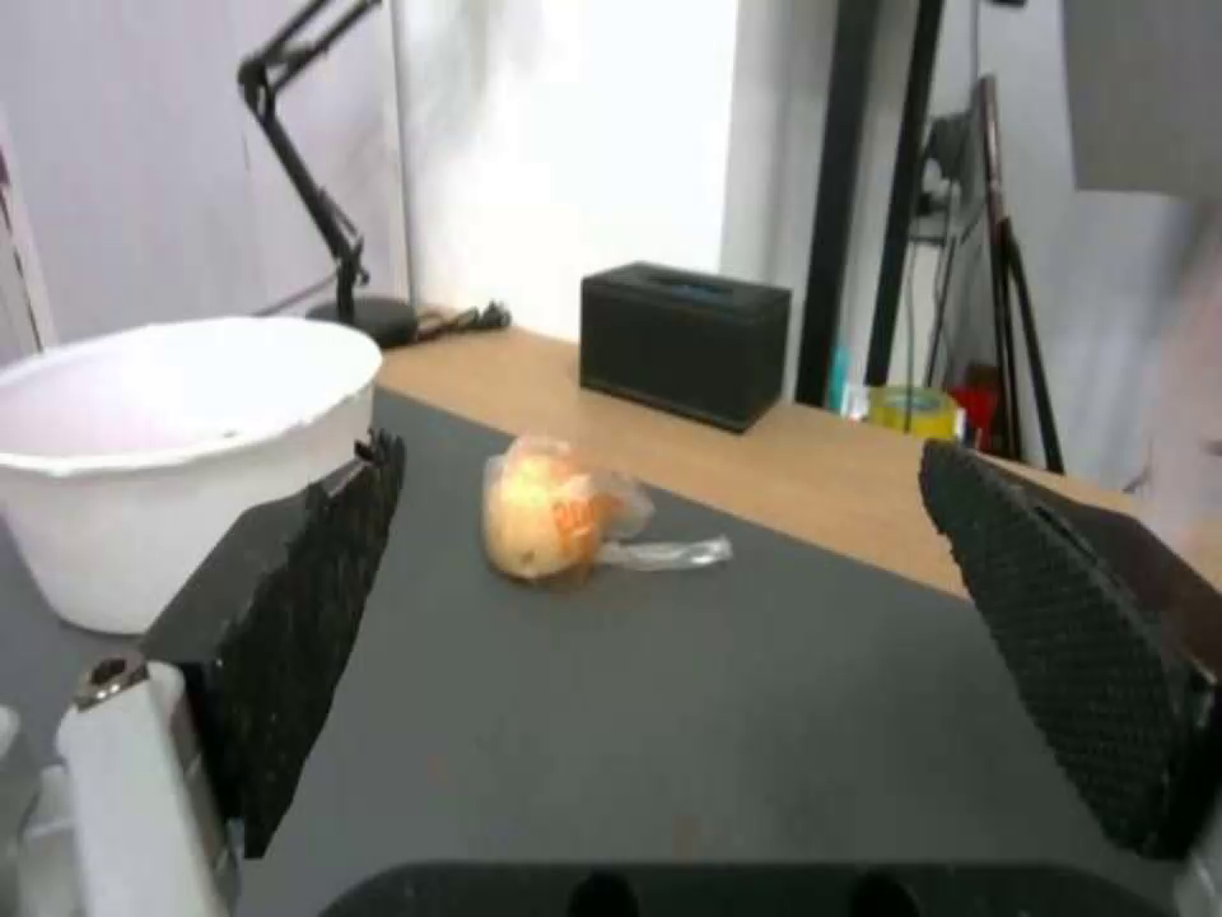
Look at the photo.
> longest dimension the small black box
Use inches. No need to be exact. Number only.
9
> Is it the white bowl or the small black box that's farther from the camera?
small black box
